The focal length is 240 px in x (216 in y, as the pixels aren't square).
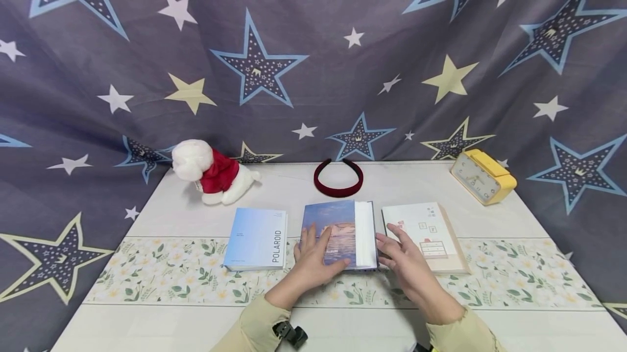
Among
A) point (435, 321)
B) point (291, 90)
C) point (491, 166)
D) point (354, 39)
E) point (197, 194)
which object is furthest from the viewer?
point (197, 194)

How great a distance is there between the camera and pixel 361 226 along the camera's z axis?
510 mm

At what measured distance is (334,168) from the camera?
0.711m

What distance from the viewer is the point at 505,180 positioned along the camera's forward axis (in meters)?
0.540

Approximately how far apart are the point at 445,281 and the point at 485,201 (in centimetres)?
26.7

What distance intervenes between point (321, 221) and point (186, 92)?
1.515 ft

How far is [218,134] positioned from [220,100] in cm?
11.6

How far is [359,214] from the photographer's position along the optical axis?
53.5cm

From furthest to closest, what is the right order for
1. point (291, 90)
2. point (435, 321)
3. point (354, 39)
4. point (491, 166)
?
point (491, 166) > point (291, 90) > point (354, 39) > point (435, 321)

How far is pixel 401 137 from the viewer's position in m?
0.664

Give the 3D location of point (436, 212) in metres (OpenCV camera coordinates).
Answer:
(0.275, 0.095, 0.555)

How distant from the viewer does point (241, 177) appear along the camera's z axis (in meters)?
0.625

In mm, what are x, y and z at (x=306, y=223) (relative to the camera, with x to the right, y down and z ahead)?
(-31, 124, 562)

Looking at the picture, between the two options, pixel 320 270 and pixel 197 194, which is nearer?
pixel 320 270

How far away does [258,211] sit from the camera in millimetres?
570

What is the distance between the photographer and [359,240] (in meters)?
0.488

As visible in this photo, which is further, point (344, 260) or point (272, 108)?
point (272, 108)

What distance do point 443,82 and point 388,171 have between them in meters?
0.283

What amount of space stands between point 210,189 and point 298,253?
28.9 cm

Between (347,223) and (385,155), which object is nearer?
(347,223)

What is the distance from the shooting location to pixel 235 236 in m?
0.520

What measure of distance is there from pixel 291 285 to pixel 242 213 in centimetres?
24.4

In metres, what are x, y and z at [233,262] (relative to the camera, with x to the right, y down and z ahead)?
(-0.175, 0.195, 0.482)
